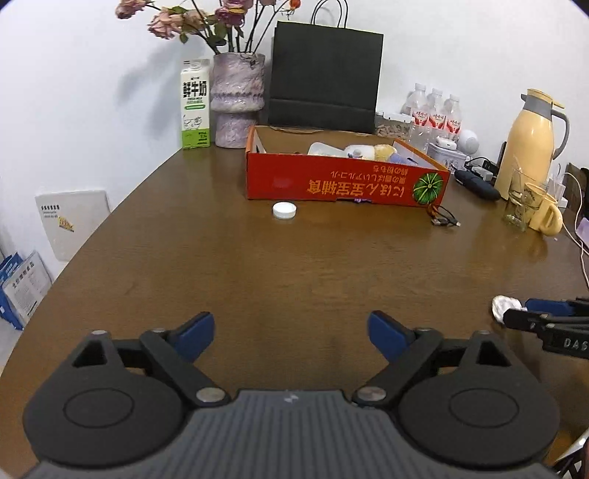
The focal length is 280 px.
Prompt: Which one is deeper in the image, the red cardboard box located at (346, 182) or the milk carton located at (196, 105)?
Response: The milk carton.

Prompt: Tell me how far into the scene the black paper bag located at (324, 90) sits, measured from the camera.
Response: 55.2 centimeters.

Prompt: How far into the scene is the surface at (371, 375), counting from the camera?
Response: 17.4 centimeters.

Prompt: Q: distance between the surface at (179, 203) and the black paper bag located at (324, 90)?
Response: 42.0 centimeters.

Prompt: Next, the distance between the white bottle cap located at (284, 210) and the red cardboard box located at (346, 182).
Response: 10.5 centimeters.

